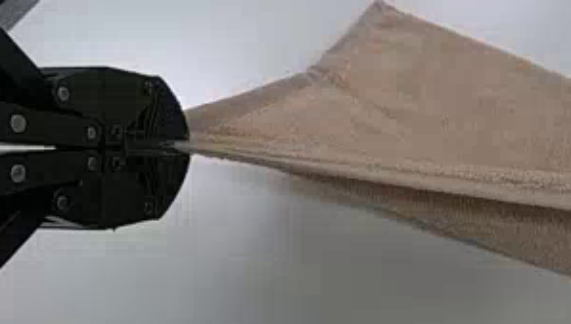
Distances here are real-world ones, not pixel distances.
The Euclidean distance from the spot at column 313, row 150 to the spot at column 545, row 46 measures 29 cm.
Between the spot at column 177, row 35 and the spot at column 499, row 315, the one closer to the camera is the spot at column 499, row 315.
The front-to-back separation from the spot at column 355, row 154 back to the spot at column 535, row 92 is 5 cm.
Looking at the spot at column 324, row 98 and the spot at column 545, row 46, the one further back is the spot at column 545, row 46.
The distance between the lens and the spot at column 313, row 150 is 30 cm.
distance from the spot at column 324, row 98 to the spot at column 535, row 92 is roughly 19 cm
